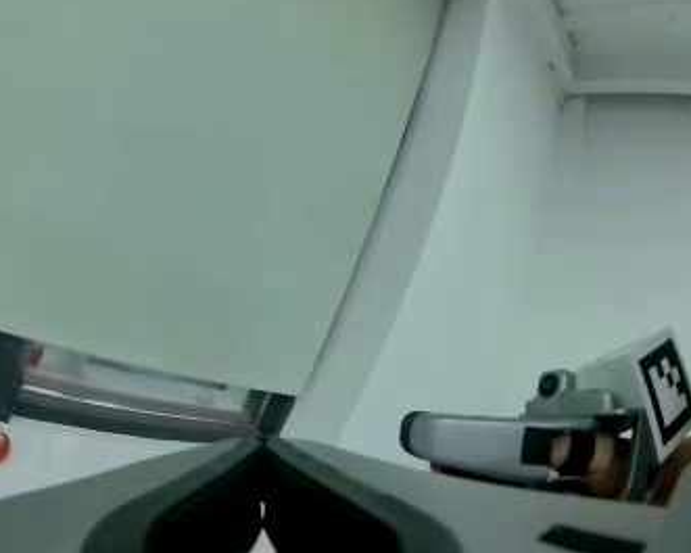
camera range to the spot at column 468, row 326 ... 48.5 inches.
farther item, the spot at column 128, row 322 vs the spot at column 406, row 243 ... The spot at column 406, row 243.
the spot at column 86, row 107 z-depth ... 18.6 inches.
